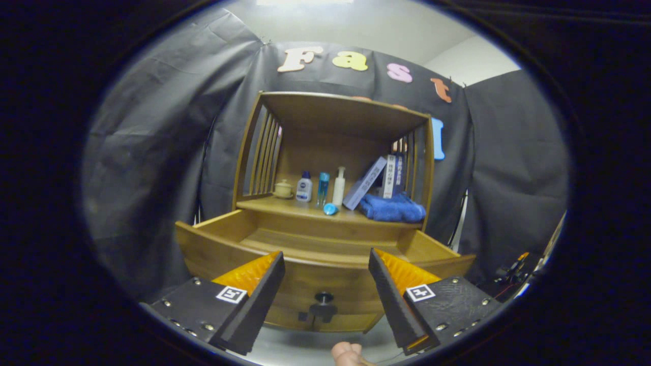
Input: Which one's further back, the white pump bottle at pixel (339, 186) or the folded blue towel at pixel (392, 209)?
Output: The white pump bottle
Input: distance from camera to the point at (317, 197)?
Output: 69.7 cm
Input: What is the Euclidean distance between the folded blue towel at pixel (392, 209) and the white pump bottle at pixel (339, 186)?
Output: 32.0 cm
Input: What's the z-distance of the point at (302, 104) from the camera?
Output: 47.4 cm
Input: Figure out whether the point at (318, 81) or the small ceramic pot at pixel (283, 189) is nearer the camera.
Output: The small ceramic pot at pixel (283, 189)
